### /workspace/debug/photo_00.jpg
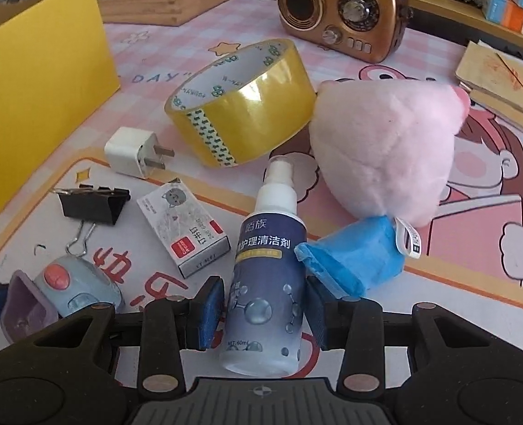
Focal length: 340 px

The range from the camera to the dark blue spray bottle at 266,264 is 12.8 centimetres.
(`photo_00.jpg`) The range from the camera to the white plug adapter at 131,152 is 20.2 centimetres.
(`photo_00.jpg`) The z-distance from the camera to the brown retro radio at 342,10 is 28.1 centimetres.
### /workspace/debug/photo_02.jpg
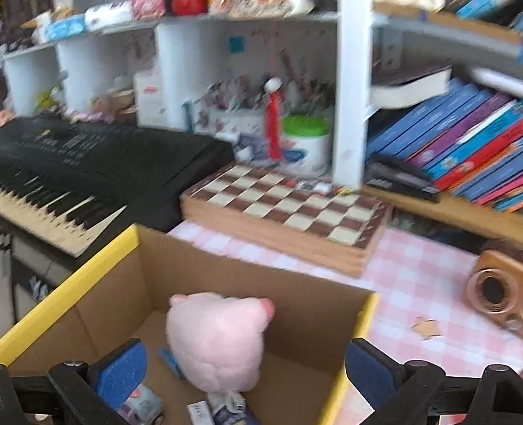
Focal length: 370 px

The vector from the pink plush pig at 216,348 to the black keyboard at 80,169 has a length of 53.9 centimetres.
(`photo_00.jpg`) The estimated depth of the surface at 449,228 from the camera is 18.6 centimetres.
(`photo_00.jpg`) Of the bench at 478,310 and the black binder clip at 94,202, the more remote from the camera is the black binder clip.
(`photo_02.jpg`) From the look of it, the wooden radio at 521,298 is 33.6 centimetres from the camera.
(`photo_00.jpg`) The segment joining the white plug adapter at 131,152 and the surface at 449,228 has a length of 20.2 centimetres.
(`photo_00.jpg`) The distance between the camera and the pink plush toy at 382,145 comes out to 14.0 centimetres.
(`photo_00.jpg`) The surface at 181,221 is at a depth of 17.9 centimetres.
